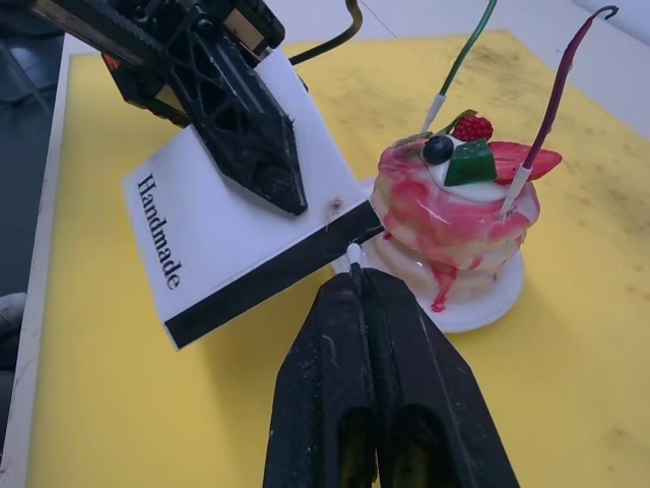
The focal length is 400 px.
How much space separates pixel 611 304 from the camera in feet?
0.79

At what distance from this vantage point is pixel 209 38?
136 millimetres

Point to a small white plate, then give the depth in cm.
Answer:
[488, 306], 21.3 cm

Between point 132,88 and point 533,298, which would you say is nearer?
point 132,88

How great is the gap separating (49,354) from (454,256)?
0.647ft

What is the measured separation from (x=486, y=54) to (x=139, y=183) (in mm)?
444

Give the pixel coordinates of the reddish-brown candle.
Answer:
(559, 92)

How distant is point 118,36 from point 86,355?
0.468ft

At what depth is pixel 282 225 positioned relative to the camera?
126mm

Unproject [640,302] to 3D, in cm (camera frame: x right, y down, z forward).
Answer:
(19.9, 3.8, 24.5)

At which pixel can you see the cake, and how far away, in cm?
(457, 218), 17.9 cm

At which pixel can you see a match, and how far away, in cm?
(354, 255), 11.3 cm

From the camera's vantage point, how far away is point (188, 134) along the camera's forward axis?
0.15 meters

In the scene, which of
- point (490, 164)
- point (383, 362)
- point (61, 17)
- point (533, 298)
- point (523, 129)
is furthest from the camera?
point (523, 129)

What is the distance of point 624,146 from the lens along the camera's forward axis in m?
0.36

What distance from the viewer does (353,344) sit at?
0.223 ft

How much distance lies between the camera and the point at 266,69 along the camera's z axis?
13.8cm

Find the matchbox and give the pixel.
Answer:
(235,234)

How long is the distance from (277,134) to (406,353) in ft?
0.27

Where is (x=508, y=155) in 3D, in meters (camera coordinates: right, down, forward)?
(0.089, -0.042, 0.190)

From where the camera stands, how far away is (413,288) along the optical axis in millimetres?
210

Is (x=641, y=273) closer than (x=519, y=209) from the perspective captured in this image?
No
